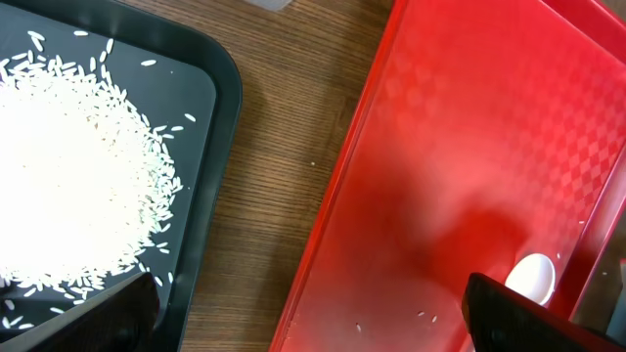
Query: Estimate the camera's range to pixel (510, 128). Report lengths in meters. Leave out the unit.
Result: 0.254
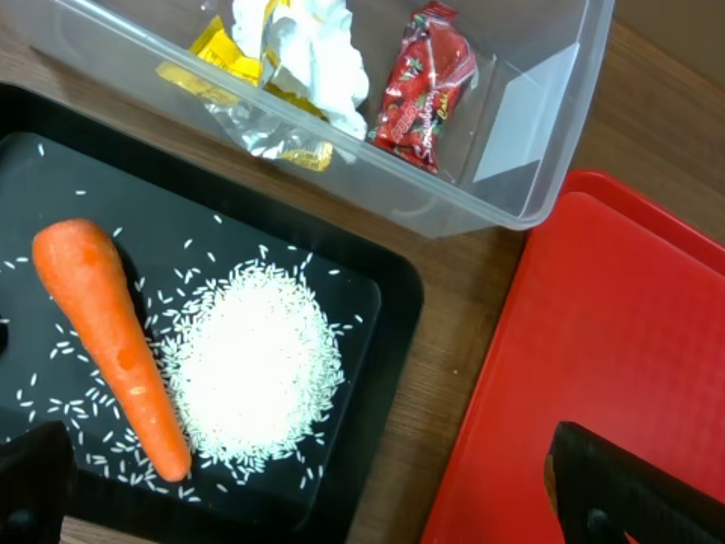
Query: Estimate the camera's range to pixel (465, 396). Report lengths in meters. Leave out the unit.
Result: 0.344
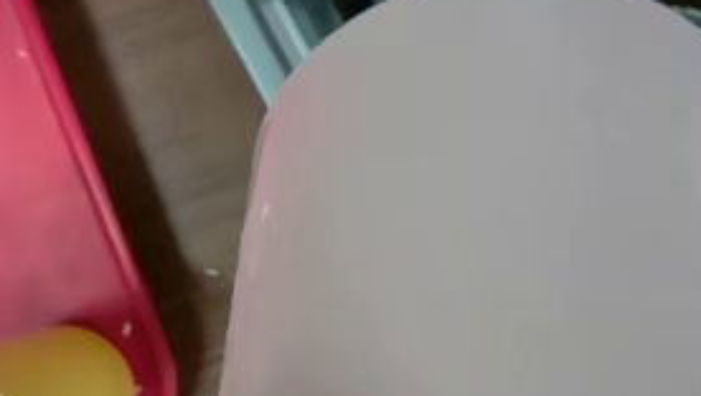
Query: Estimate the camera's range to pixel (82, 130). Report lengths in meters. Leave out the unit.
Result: 0.351
